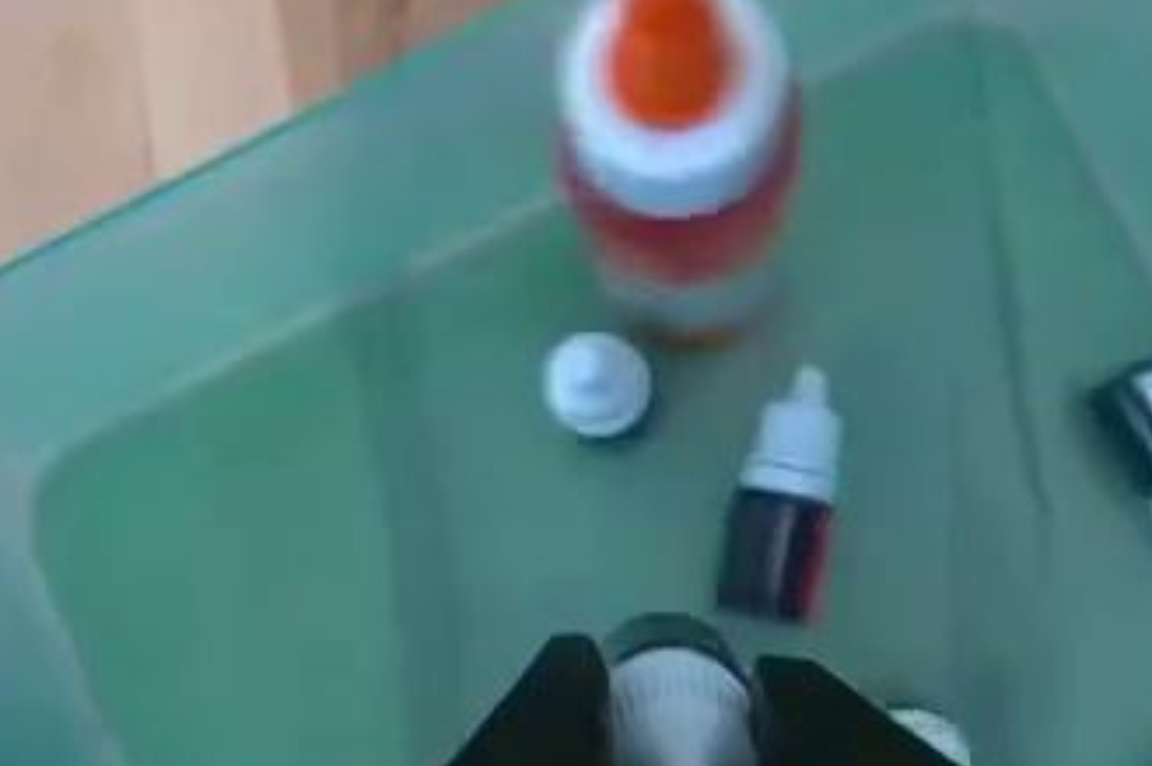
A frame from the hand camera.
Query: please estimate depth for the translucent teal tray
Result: about 24.5cm
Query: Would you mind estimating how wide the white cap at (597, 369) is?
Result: about 2.1cm
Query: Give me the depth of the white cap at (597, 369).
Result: about 22.8cm
